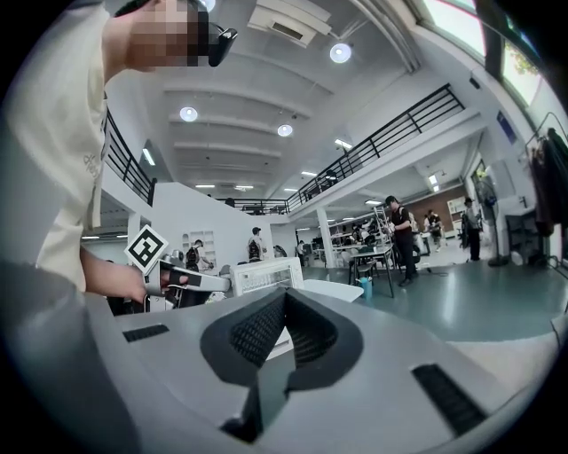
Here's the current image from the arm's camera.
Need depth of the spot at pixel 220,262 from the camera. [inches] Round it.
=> Around 147 inches.
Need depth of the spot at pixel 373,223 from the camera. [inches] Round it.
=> Around 129 inches.
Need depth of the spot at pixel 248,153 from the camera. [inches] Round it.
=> Around 244 inches.
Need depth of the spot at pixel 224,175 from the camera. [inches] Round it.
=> Around 292 inches.
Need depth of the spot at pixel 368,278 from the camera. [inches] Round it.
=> Around 74 inches.
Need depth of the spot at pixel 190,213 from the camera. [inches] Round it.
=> Around 141 inches.
